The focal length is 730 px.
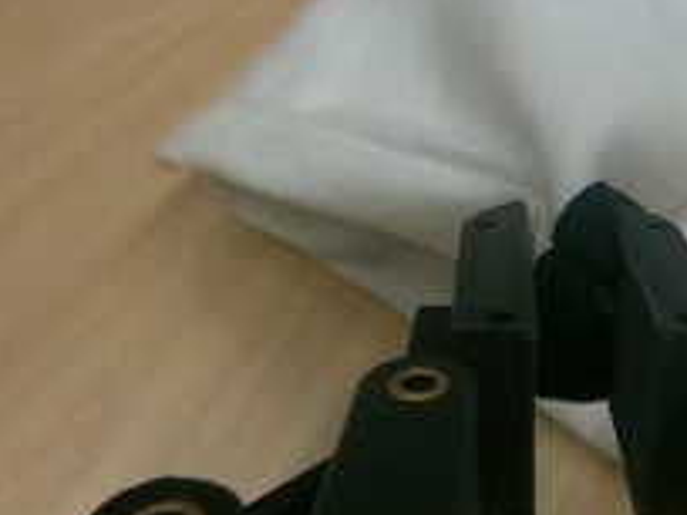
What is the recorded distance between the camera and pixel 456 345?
74 millimetres

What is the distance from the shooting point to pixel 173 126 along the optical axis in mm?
201

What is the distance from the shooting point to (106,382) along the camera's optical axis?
6.48 inches

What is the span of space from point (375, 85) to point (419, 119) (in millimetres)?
18

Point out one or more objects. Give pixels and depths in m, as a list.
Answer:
- T-shirt (621, 18): 0.131 m

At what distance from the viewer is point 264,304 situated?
0.549ft

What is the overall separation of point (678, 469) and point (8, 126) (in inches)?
7.58

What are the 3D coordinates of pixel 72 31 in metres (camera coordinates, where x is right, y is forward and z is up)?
(-0.077, 0.228, 0.066)

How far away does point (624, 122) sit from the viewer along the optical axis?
0.113 meters

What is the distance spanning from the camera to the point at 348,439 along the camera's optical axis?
6.4 cm

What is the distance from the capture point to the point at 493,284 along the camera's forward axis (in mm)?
81

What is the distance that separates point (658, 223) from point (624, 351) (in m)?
0.020

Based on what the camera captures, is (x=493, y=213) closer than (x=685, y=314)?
No

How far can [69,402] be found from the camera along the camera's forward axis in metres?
0.164

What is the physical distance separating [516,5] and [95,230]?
0.369 feet

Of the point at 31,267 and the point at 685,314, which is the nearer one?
the point at 685,314

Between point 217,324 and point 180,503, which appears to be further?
point 217,324

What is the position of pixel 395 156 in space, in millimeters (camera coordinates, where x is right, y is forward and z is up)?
(9, 119, 17)
